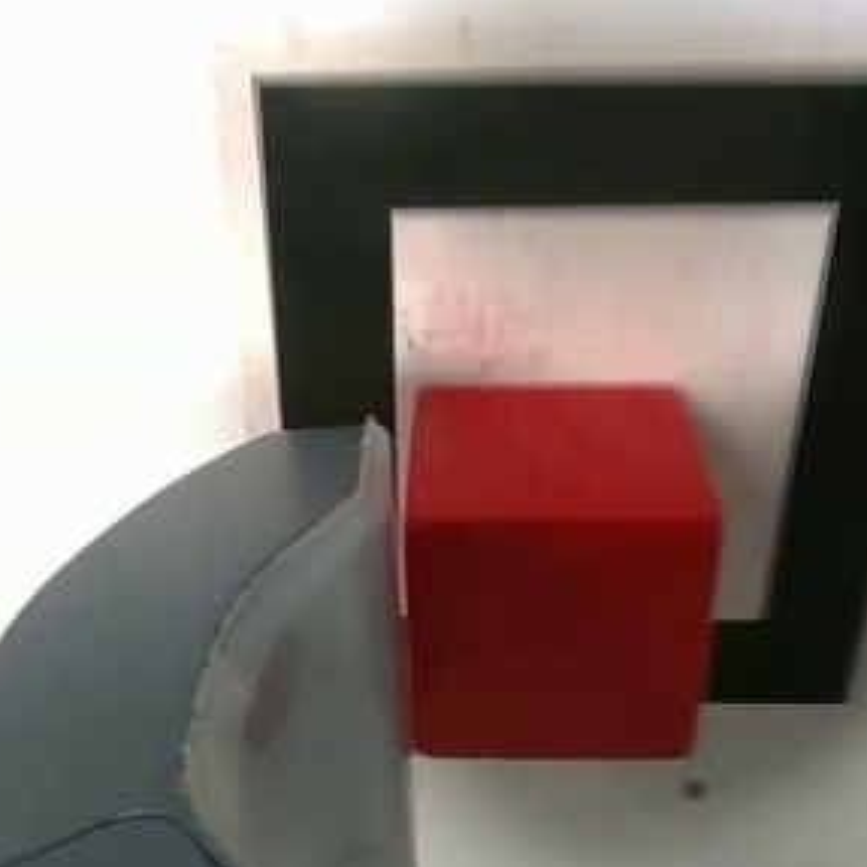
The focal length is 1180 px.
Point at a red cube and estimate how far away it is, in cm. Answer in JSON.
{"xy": [560, 518], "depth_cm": 14.5}
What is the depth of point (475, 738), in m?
0.161
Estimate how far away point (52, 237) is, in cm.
17.1
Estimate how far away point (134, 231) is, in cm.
17.0
